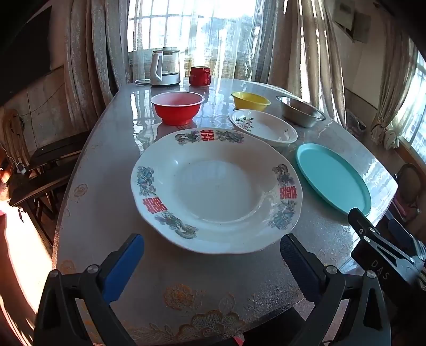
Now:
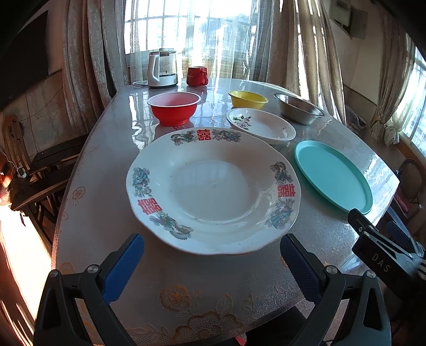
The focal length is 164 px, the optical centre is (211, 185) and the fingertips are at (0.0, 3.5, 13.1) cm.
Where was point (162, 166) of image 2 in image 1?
[167, 165]
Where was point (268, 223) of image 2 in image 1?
[271, 223]
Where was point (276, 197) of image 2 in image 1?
[278, 198]
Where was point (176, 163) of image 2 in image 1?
[180, 163]
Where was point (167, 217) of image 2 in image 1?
[172, 216]
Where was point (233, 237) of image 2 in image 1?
[236, 237]
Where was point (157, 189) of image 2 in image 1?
[161, 188]
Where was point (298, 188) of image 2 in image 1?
[300, 191]
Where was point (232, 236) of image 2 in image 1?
[236, 236]
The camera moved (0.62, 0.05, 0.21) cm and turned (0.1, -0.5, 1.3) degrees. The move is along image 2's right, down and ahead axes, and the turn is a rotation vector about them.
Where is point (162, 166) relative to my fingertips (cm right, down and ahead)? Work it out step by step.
Same point in image 1: (167, 165)
Lens distortion: small
With the camera's turn undone = (167, 165) rotated by (-0.1, 0.5, -1.3) degrees = (168, 166)
Shift in x = 168 − 162 = 6 px, too small to triangulate
Depth ≈ 19.9 cm
Right of the camera ≈ -6.1 cm
Down from the camera ≈ -2.4 cm
From the fingertips = (right, down, depth) − fingertips = (-6.1, -2.4, 19.9) − (0.0, 3.5, 13.1) = (-6.1, -5.9, 6.8) cm
Between the fingers? no
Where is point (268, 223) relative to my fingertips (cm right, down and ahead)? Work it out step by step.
Same point in image 1: (271, 223)
Lens distortion: small
With the camera's turn undone = (271, 223) rotated by (-0.1, 0.5, -1.3) degrees = (274, 222)
Shift in x = 274 − 268 = 6 px, too small to triangulate
Depth ≈ 15.4 cm
Right of the camera ≈ 5.8 cm
Down from the camera ≈ 3.8 cm
From the fingertips = (right, down, depth) − fingertips = (5.8, 3.8, 15.4) − (0.0, 3.5, 13.1) = (5.8, 0.3, 2.3) cm
Between the fingers? no
